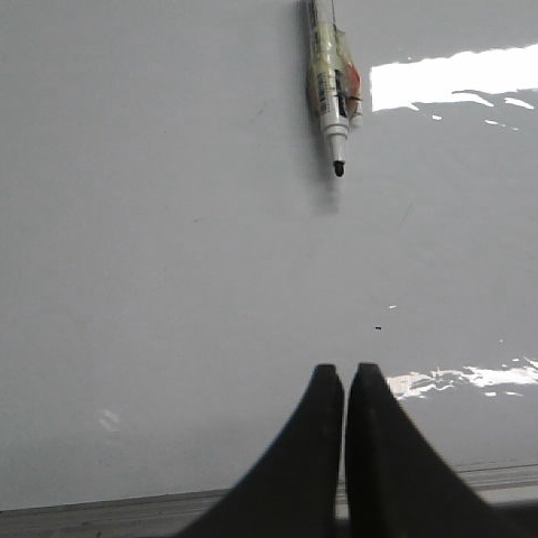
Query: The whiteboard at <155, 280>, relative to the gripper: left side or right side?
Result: Left.
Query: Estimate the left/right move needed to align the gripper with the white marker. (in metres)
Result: Left: 0.006m.
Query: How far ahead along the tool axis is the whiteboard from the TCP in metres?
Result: 0.164m.
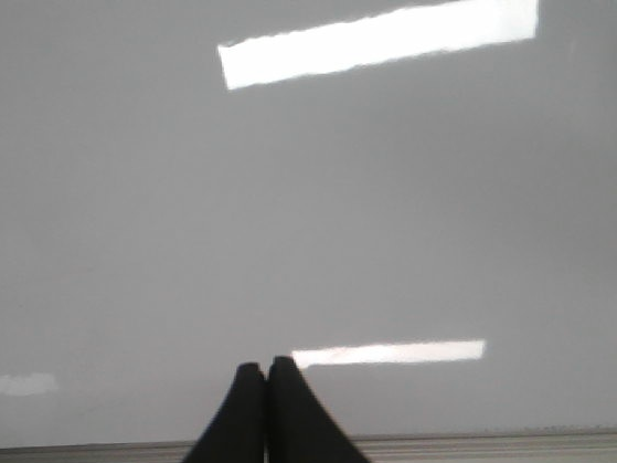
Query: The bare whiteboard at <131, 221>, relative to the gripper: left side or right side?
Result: Left.
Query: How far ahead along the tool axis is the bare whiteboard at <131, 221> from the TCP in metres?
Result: 0.179m.
